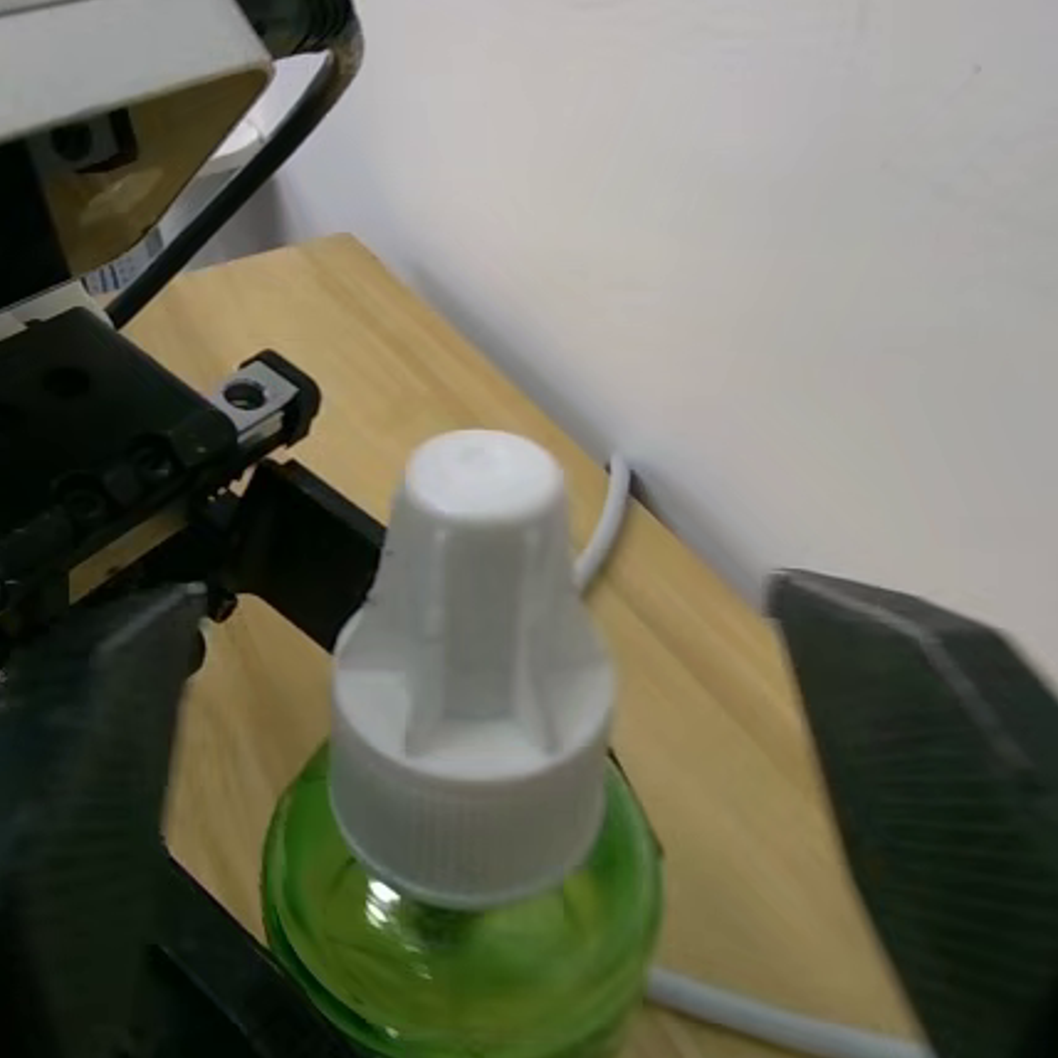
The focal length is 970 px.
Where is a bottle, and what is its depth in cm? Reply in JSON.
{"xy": [463, 868], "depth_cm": 9.0}
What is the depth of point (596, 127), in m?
0.320
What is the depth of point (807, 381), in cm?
26.3
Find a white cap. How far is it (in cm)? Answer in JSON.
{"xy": [473, 676], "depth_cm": 8.3}
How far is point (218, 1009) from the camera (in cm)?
10.0
